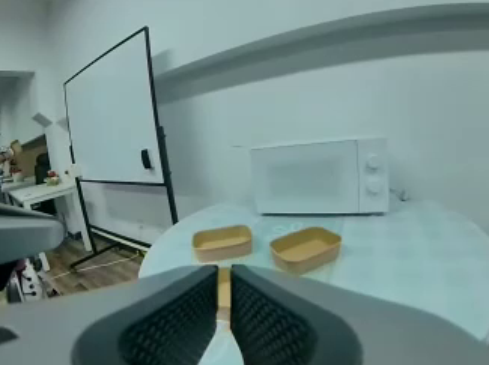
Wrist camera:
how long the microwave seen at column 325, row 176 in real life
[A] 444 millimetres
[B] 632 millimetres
A
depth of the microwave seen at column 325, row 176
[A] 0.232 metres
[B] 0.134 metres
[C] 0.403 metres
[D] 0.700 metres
D
